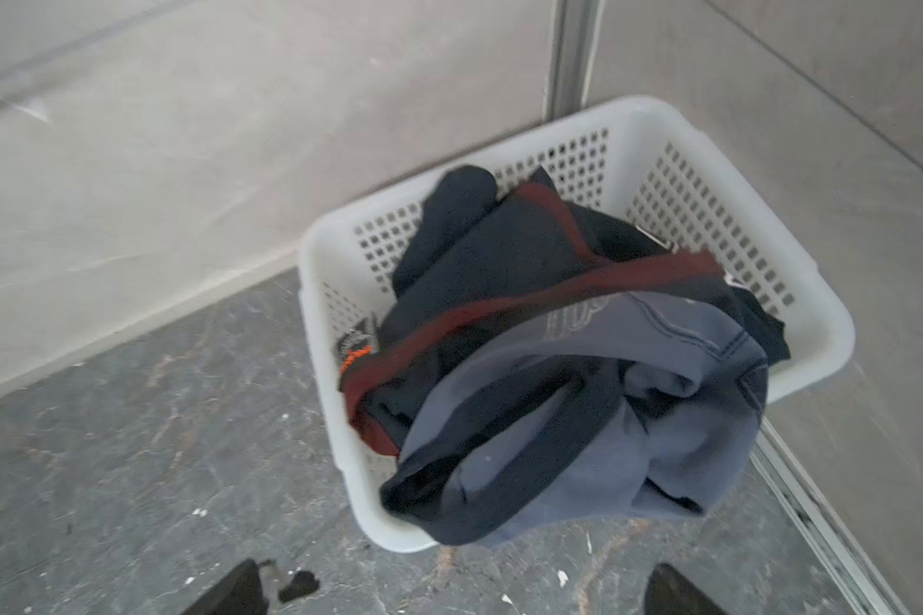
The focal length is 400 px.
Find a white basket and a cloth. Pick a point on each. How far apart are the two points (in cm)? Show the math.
White basket: at (628, 160), depth ≈ 38.9 cm
Cloth: at (601, 414), depth ≈ 18.2 cm
Difference in the image plane ≈ 22.6 cm
Depth difference = 38.9 - 18.2 = 20.7 cm
Total distance = sqrt(difference in the image plane^2 + depth difference^2) = sqrt(22.6^2 + 20.7^2) = 30.6 cm
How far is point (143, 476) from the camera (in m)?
0.383
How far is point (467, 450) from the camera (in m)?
0.233
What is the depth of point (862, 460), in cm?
29.8
